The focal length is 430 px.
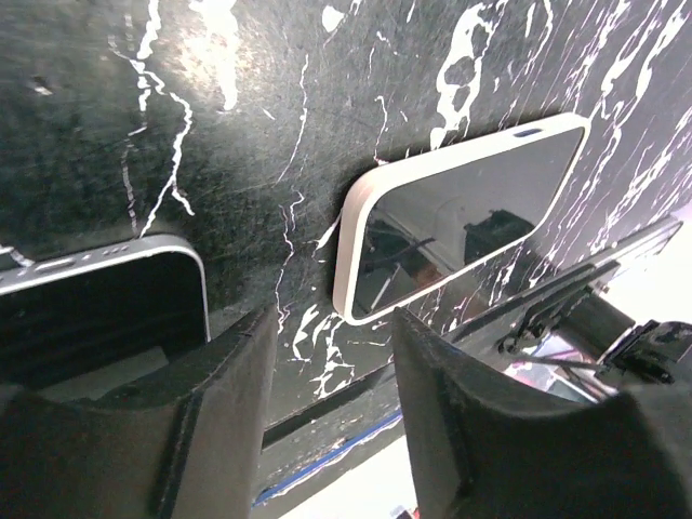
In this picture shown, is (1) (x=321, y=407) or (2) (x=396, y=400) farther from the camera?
(2) (x=396, y=400)

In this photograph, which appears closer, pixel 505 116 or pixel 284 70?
pixel 284 70

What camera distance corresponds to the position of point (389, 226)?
0.542 feet

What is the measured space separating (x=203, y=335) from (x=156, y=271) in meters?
0.034

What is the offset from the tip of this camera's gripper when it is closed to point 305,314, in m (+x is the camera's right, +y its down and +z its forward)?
(-0.012, 0.004, 0.036)

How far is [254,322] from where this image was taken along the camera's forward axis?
120mm

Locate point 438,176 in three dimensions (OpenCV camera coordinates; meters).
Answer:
(0.039, -0.034, 0.166)

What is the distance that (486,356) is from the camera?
1.403 ft

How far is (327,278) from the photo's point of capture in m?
0.179

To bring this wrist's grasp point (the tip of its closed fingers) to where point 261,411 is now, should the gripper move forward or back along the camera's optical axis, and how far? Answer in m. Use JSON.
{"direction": "back", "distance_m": 0.027}

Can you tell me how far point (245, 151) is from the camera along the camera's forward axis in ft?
0.392

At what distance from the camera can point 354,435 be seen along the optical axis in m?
0.330

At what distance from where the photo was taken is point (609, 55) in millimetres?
207

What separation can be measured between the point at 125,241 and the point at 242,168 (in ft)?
0.124

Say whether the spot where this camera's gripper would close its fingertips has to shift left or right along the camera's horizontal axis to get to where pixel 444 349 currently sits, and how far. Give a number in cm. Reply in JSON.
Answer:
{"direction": "right", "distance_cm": 2.7}

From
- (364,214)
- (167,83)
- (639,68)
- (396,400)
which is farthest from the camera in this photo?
(396,400)

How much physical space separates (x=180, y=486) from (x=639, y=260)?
0.691 meters

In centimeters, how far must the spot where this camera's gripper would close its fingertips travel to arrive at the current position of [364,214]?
3.7

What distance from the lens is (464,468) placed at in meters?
0.067

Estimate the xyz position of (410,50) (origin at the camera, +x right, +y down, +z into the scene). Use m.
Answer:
(0.023, -0.067, 0.132)

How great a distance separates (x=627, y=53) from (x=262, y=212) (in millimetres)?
214

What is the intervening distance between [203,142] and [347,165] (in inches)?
2.08

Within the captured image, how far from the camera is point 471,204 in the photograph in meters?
0.196

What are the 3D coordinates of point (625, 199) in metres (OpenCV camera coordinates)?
(0.259, -0.057, 0.378)

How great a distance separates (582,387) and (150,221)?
724 millimetres

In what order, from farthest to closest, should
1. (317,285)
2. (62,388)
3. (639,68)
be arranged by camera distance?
(639,68) > (317,285) > (62,388)

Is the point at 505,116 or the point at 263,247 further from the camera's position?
the point at 505,116
